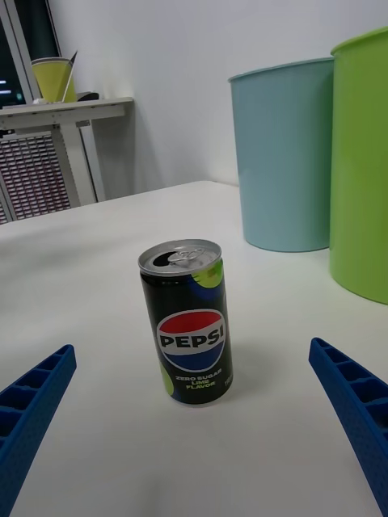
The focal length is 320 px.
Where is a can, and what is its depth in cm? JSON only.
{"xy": [185, 293], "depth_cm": 17.8}
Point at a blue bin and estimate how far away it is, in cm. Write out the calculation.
Location: (283, 130)
Opposite edges: (281, 65), (281, 250)
Span in pixels = 250 - 65 = 185 px
True span ≈ 21.5 cm
Distance = focal length × true span / span in pixels = 320 × 21.5 / 185 = 37.2 cm
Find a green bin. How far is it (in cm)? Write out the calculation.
Location: (359, 218)
Opposite edges: (358, 36), (358, 294)
Span in pixels = 294 - 36 = 258 px
True span ≈ 21.6 cm
Distance = focal length × true span / span in pixels = 320 × 21.6 / 258 = 26.8 cm
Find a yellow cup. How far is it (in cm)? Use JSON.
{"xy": [52, 77], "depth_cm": 158.7}
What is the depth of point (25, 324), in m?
0.34
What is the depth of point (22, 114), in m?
1.29
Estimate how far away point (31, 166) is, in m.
3.08
